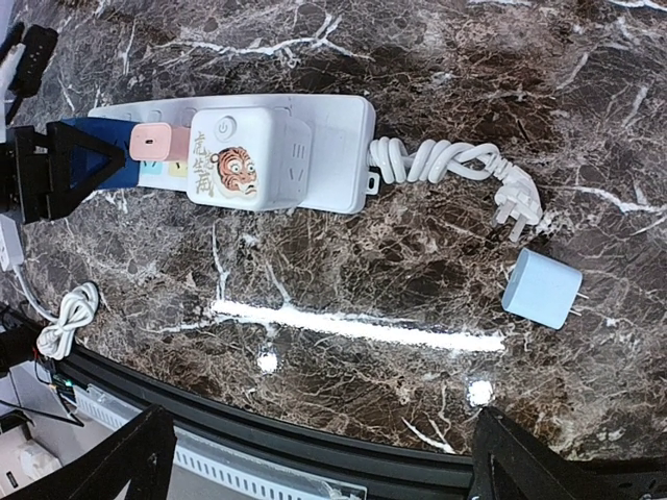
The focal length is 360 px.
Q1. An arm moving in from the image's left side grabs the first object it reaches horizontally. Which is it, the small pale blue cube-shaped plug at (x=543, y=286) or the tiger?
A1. The tiger

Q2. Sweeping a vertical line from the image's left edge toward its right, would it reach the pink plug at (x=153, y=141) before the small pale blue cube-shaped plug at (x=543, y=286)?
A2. Yes

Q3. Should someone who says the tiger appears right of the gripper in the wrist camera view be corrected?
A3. Yes

